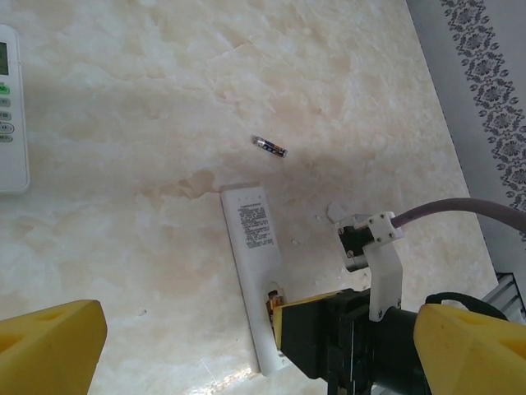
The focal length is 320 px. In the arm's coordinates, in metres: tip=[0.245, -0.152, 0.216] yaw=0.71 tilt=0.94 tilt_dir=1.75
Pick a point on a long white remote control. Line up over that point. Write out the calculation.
Long white remote control: at (13, 144)
Spot straight below the gripper: (112, 310)
Gap right in the picture ≈ -0.087 m
Gap up in the picture ≈ 0.113 m
Picture right, in the arm's axes = (cos(yaw), sin(yaw)) = (cos(0.71), sin(0.71)) = (0.758, 0.652)
Picture up, in the arm's axes = (-sin(yaw), cos(yaw)) = (-0.652, 0.758)
Move = gap right · picture right + gap up · picture up = -0.087 · (0.758, 0.652) + 0.113 · (-0.652, 0.758) = (-0.140, 0.029) m
New position = tip + move = (0.245, -0.152) + (-0.140, 0.029) = (0.105, -0.123) m
Length of the move = √((-0.140)² + 0.029²) = 0.143 m
Lined up before the move (within 0.02 m)? 0.143 ≥ 0.02, so no
